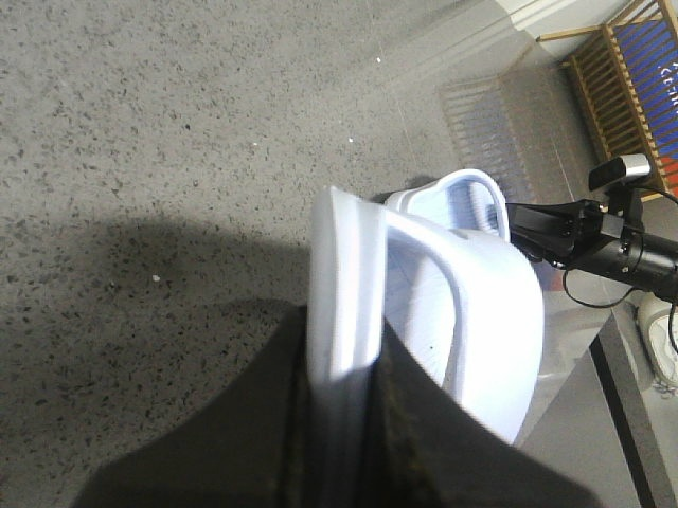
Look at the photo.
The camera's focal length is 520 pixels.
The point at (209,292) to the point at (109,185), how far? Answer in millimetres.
64 millimetres
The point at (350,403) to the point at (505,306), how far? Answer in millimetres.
88 millimetres
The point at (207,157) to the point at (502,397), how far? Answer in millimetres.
181 millimetres
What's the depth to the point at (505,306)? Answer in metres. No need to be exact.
I'd estimate 0.17 metres.
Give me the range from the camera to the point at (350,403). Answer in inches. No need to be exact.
Roughly 4 inches from the viewpoint.
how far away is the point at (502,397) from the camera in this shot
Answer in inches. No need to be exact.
Estimated at 7 inches.
